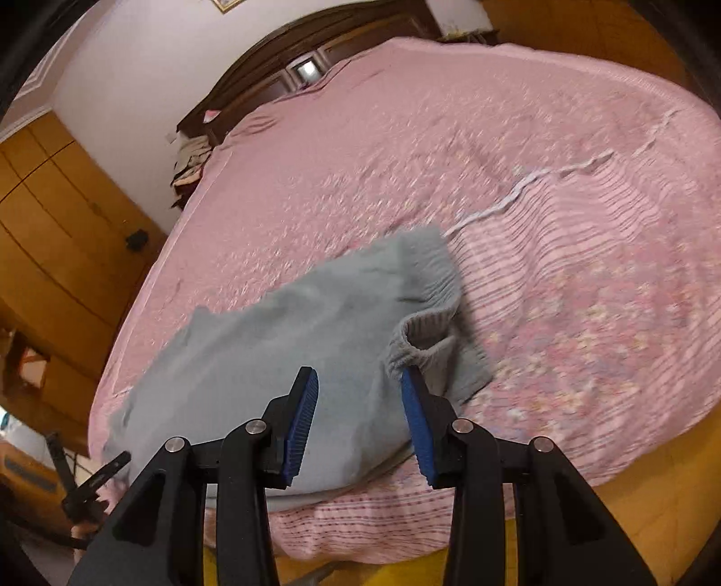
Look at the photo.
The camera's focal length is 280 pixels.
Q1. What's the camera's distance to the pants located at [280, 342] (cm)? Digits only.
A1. 20.2

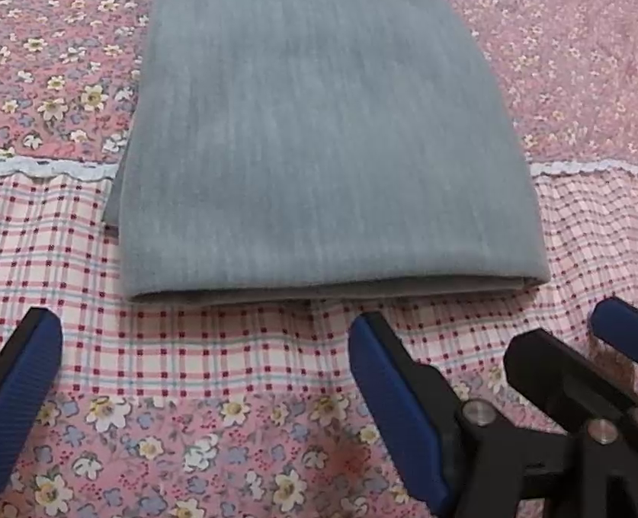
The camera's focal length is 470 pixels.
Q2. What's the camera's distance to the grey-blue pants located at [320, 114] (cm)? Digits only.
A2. 17.3

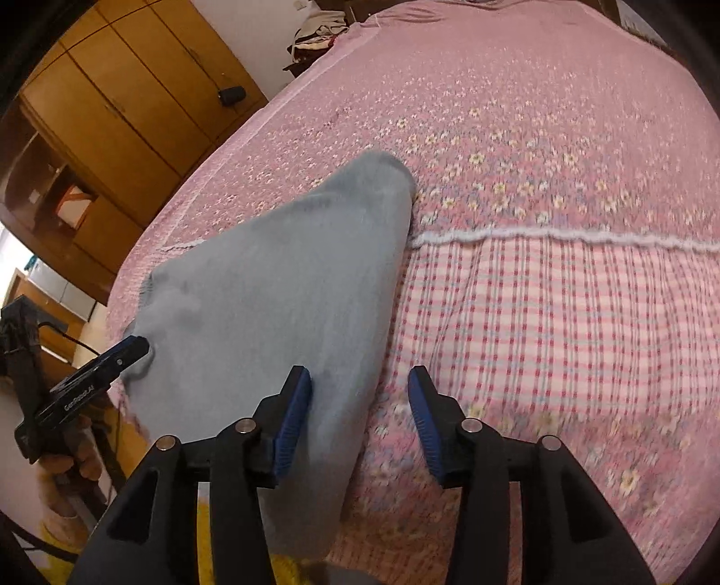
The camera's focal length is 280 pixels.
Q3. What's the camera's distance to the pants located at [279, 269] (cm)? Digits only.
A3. 15.4

